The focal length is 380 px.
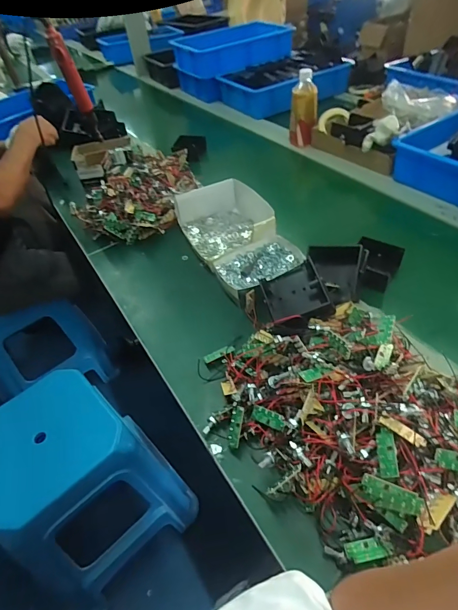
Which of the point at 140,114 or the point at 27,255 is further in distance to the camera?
the point at 140,114

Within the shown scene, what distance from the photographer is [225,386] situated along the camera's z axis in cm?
51.3

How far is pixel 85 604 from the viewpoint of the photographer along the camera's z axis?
0.908 metres

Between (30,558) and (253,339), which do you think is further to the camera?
(30,558)

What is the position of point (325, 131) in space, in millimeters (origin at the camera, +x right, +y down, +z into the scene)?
(261, -470, 1021)

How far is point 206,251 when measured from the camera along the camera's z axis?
77.6 cm

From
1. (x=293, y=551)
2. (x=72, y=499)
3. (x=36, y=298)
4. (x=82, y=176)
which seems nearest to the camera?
(x=293, y=551)

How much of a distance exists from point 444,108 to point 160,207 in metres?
0.788

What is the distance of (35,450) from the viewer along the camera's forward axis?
2.649 ft

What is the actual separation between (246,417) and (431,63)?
4.353 ft

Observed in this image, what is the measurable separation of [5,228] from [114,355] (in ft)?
2.116

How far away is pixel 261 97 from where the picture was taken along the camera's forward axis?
1.257 m

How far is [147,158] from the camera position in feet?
3.469

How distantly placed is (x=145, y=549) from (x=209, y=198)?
98.2cm

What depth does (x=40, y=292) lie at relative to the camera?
119.0cm

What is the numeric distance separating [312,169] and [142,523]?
1097 millimetres

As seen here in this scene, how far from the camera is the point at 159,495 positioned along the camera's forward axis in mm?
971

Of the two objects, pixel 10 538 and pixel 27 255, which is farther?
pixel 27 255

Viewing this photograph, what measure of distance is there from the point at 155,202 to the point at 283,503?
64.9 cm

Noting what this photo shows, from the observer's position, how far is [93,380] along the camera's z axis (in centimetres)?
143.2

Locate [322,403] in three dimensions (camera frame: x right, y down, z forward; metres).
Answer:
(0.112, 0.119, 0.456)

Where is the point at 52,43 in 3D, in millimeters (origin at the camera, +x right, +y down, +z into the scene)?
(-381, -566, 818)

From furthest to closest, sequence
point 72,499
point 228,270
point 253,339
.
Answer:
point 72,499, point 228,270, point 253,339
